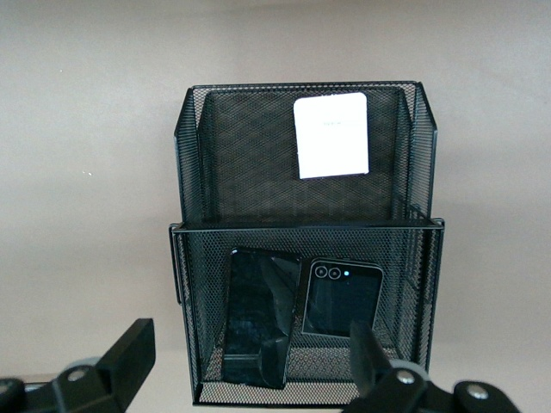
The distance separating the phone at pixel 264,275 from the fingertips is 0.17 m.
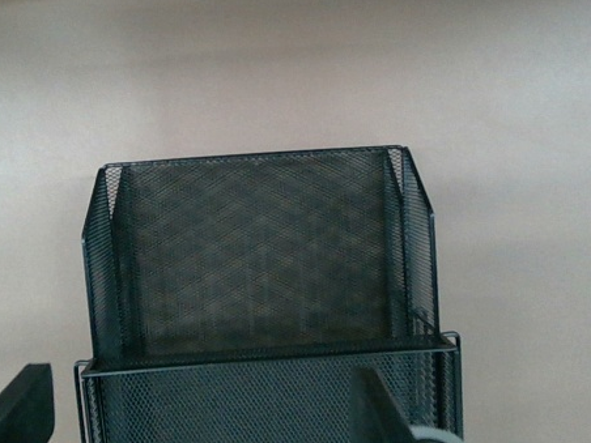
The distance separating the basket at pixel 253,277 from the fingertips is 0.31 m.
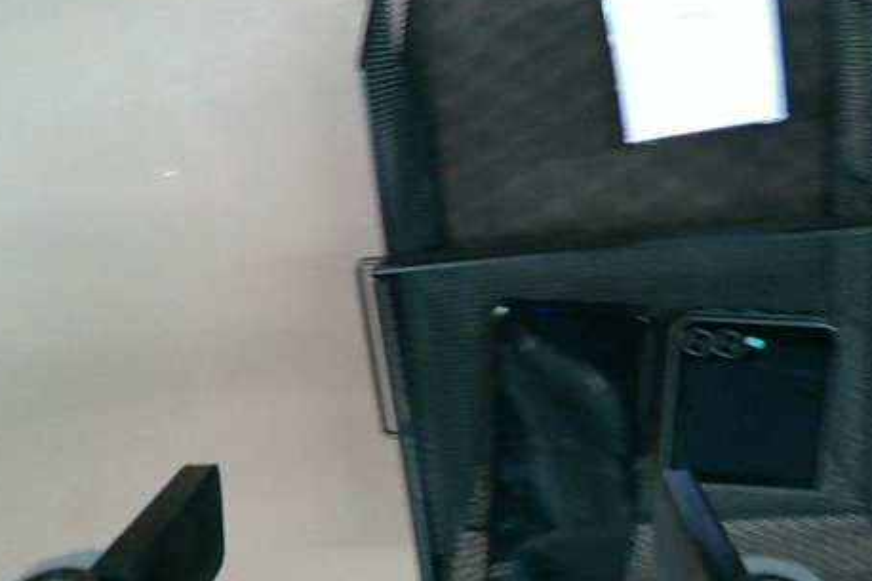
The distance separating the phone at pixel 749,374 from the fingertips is 0.20 m.
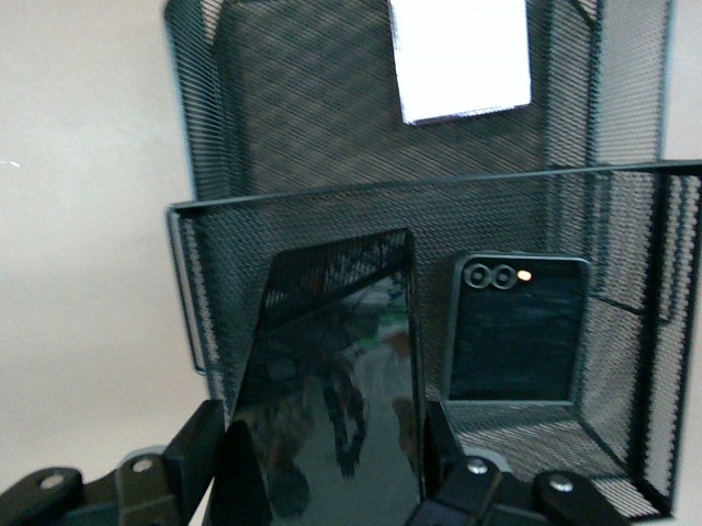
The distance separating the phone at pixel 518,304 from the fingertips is 0.12 m.
